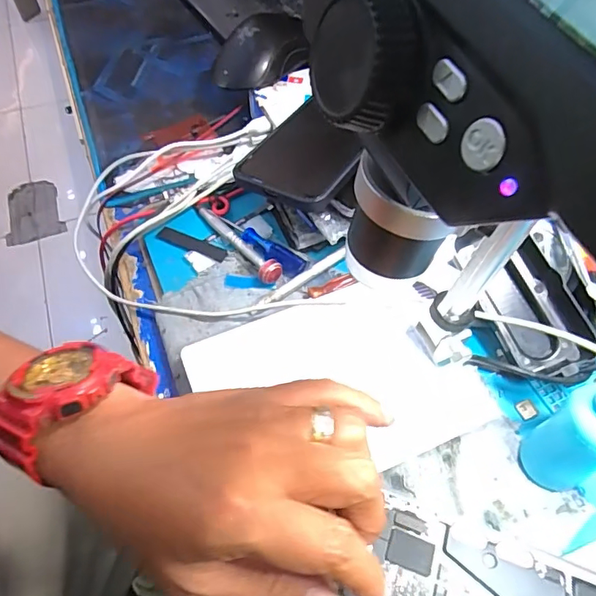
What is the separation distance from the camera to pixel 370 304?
327mm

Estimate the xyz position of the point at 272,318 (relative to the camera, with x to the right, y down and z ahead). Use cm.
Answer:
(-1.7, 1.4, 32.4)

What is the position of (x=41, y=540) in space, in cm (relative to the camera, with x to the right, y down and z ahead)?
(-24.2, 22.9, 45.1)

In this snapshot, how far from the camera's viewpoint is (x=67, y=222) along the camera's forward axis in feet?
4.892

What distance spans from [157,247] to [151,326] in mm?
67

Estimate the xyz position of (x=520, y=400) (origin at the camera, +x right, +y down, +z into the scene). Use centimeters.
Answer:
(14.3, 6.6, 30.8)

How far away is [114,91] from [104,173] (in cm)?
12.9

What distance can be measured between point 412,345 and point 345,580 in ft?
0.530

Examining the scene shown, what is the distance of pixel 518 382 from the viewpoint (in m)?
0.315

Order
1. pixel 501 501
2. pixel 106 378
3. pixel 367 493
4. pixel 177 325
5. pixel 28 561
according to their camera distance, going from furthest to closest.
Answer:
pixel 28 561, pixel 177 325, pixel 501 501, pixel 106 378, pixel 367 493

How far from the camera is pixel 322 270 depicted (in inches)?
14.02

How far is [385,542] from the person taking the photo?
0.241m

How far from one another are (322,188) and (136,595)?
2.510ft

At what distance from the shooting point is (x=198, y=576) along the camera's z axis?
194mm

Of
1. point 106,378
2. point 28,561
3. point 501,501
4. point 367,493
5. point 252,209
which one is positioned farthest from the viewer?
point 28,561

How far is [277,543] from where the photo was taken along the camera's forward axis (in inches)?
6.98

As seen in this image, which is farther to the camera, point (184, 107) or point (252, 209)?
point (184, 107)

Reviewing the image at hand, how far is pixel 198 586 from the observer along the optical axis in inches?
7.64

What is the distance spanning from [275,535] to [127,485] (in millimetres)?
66

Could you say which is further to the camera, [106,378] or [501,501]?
[501,501]

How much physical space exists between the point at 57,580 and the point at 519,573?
429mm

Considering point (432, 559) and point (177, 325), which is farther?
point (177, 325)

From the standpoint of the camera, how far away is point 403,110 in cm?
10.6
